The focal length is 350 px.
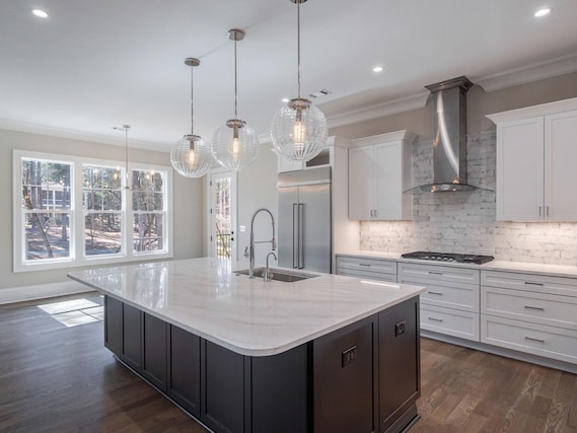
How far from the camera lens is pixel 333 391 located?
171cm

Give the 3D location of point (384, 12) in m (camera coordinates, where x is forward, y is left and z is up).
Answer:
(2.48, -0.68, 1.45)

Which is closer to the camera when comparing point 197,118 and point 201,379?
point 201,379

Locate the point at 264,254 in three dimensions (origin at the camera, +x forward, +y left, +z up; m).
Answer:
(6.27, 0.44, -0.67)

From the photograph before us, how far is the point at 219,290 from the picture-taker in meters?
2.36

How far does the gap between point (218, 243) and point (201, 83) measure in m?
4.08

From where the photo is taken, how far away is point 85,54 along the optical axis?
311cm

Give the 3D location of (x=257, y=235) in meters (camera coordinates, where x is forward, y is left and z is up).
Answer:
(6.44, 0.58, -0.36)

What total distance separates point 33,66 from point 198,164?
1.82 m

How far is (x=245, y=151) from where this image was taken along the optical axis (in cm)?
289

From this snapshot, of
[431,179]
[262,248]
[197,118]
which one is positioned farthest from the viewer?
[262,248]

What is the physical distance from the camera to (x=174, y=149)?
331cm

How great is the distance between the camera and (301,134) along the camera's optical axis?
2.28 m

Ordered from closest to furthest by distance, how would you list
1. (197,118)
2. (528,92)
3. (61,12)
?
(61,12) < (528,92) < (197,118)

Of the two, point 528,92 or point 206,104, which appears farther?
point 206,104

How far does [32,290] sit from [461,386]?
6.03 m

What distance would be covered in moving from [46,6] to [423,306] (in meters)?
4.16

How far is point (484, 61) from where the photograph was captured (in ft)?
10.8

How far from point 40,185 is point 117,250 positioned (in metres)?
1.66

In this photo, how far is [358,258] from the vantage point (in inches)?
167

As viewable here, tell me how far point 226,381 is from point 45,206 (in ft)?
17.2

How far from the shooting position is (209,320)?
1695 millimetres

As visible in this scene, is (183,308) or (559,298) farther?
(559,298)
